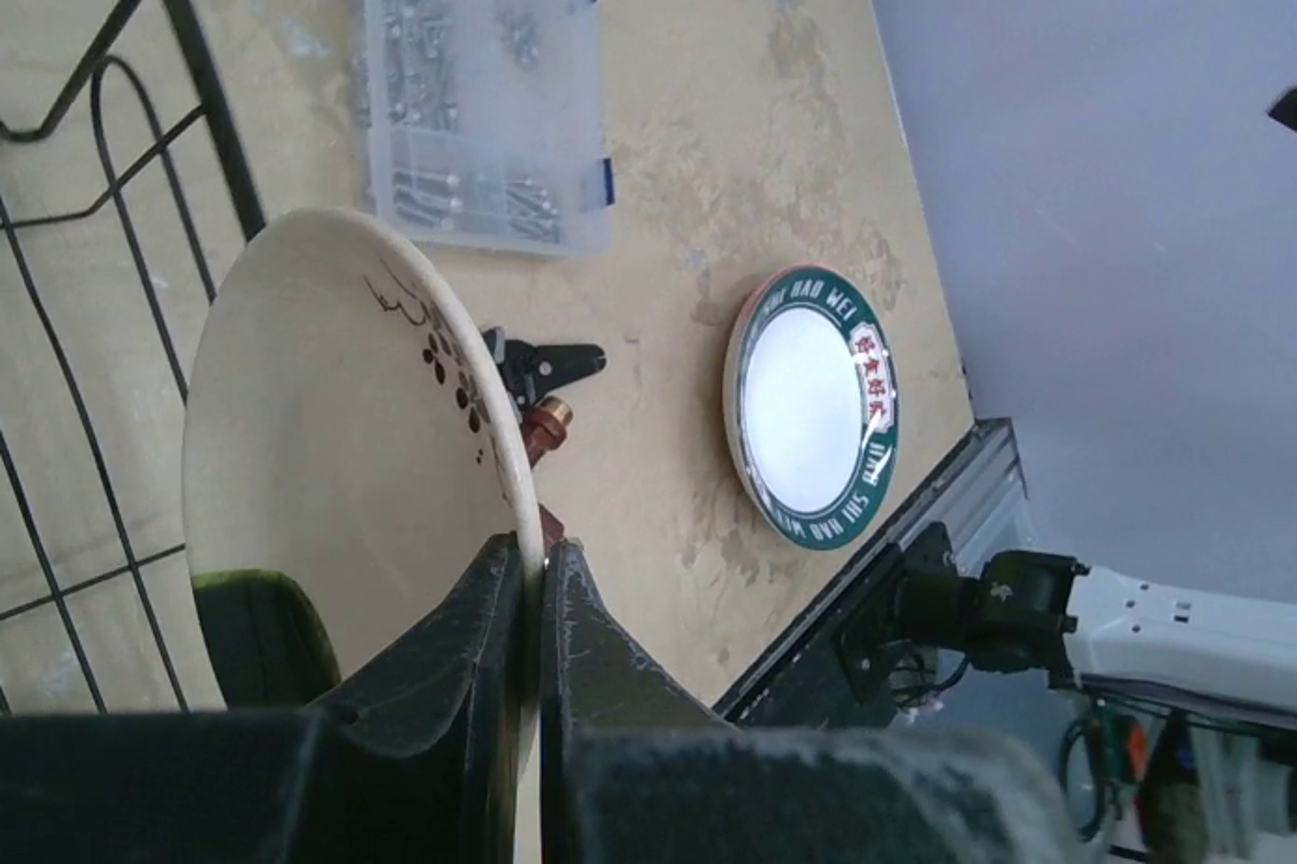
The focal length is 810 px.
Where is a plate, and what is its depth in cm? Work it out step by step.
Position in the image: (812, 377)
Endpoints: (811, 265), (811, 547)
Apparent size = 547 - 265 = 282 px
Actual size: about 20.0 cm
Depth = focal length * actual size / apparent size = 810 * 20.0 / 282 = 57.4 cm
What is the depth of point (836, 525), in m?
0.59
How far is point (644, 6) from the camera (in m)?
0.54
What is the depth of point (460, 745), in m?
0.06
